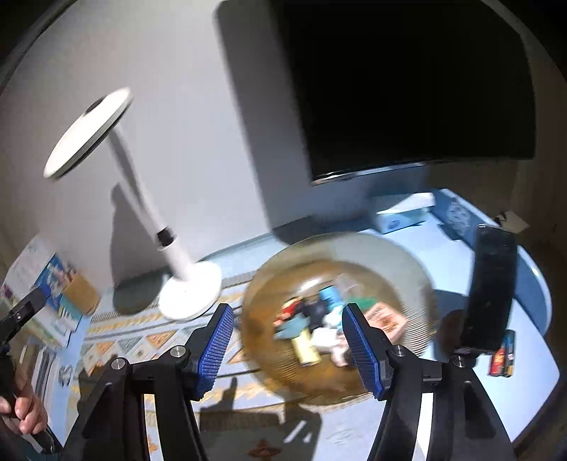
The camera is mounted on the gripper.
Depth of the bowl at column 407, row 255 from the viewer? [inches] No need to be exact.
Answer: 12 inches
Is distance camera to the point at column 258, row 406 smaller than 6 inches? Answer yes or no.
Answer: no
Is the separation between the point at column 98, row 271 and the camera under 36 inches? Answer yes or no.
Answer: yes
depth check: the point at column 415, row 217 vs the point at column 133, row 369, which is farther
Answer: the point at column 415, row 217
If I'm looking through this camera, how far away is the point at column 402, row 279? [inches] No need to be exact.
Answer: 12 inches
depth from camera for the point at column 128, row 351
[inches] No need to be exact.
Answer: 13 inches
Can you tell how far the point at column 195, row 367 is from the camera? [inches] No need to be exact.
Answer: 3 inches
